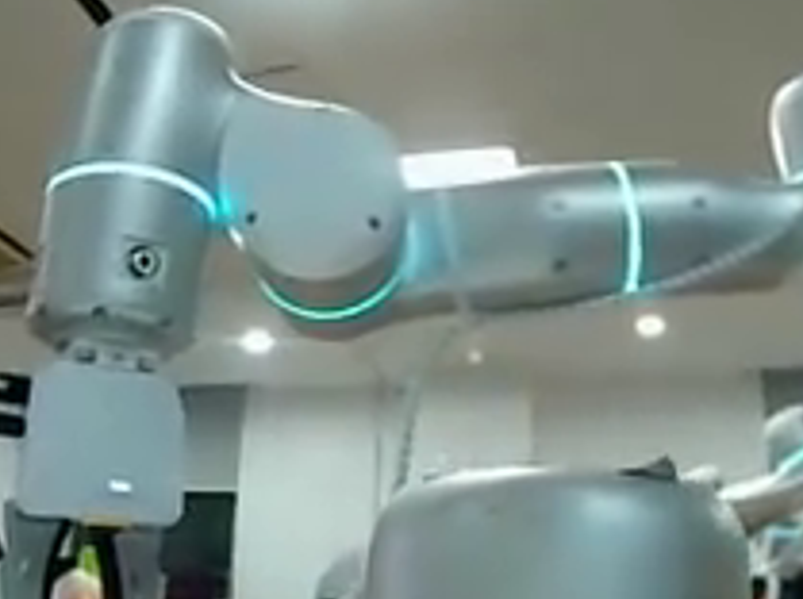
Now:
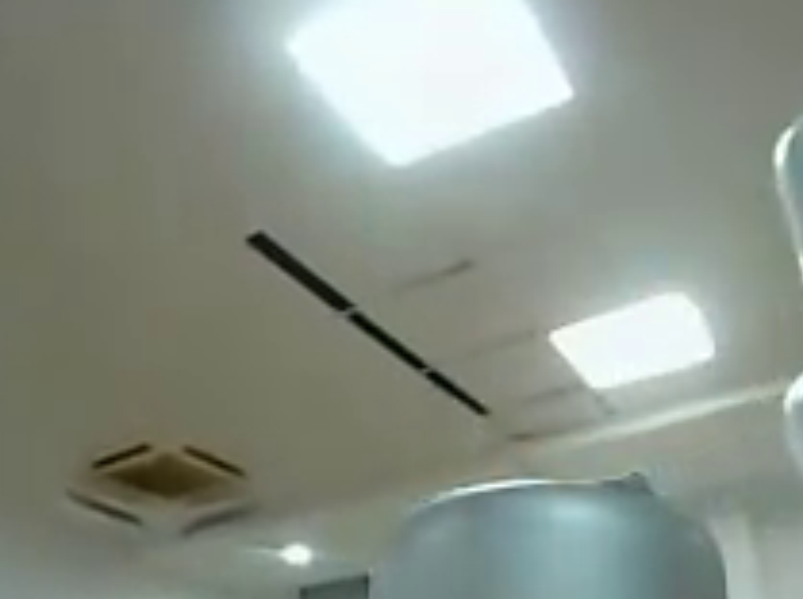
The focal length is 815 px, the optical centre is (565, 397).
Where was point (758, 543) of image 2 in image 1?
[536, 422]
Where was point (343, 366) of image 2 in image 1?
hidden
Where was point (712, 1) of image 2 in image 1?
out of view
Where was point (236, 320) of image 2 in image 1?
[50, 84]
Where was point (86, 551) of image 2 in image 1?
out of view
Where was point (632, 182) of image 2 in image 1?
[487, 16]
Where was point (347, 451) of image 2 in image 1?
hidden
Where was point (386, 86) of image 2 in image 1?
out of view
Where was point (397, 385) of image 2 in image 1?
hidden
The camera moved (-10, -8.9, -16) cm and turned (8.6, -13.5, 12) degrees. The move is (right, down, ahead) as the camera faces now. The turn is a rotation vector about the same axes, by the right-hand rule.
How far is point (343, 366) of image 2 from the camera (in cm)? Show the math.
Match in image 1: hidden, so can't triangulate
Estimated depth ~ 338.2 cm
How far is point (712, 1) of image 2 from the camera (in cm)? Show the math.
Match in image 1: out of view, so can't triangulate
Estimated depth ~ 196.7 cm
